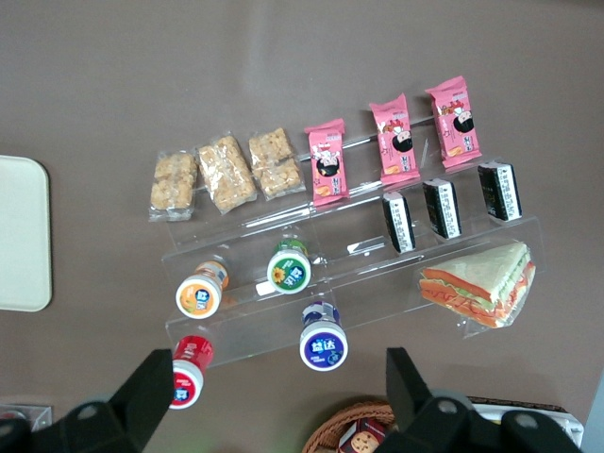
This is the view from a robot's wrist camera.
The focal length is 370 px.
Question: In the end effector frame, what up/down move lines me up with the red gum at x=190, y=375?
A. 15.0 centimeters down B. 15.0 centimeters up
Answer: A.

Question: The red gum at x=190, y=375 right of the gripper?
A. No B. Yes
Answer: A.

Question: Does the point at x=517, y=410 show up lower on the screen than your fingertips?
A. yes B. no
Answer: A.

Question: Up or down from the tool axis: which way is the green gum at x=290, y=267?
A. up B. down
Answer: B.

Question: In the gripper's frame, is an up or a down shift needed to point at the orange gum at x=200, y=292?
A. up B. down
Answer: B.

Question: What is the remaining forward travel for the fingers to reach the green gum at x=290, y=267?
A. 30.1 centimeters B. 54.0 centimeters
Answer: A.

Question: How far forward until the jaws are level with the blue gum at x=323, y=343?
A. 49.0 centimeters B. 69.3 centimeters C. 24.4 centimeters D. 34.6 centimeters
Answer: C.

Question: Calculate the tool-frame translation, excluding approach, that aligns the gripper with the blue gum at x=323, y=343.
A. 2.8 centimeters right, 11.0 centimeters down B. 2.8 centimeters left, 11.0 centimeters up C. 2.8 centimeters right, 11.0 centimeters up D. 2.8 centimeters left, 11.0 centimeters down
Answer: A.

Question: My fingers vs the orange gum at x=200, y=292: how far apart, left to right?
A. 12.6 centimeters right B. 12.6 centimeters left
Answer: B.

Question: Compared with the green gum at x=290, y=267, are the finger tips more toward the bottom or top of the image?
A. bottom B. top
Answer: A.

